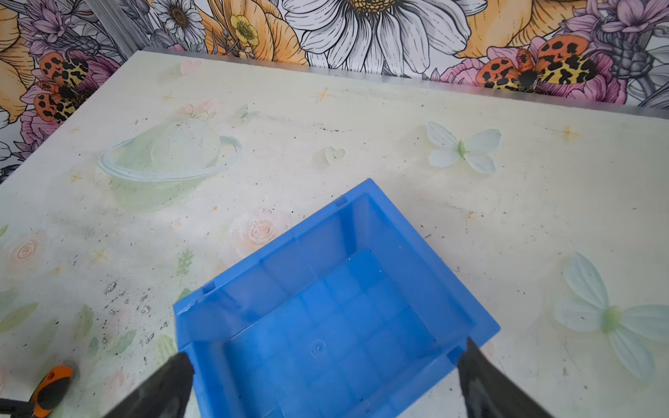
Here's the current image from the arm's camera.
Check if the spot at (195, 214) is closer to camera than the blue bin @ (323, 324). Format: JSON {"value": false}
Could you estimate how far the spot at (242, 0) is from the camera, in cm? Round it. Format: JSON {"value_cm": 51}
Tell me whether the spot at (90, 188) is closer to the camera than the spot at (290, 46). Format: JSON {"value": true}
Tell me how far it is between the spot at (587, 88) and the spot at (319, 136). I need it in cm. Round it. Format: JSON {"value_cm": 42}
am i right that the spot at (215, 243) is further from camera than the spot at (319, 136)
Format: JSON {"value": false}
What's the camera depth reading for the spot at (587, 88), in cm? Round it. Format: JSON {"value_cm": 43}
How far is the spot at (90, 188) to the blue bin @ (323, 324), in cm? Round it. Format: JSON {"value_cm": 47}
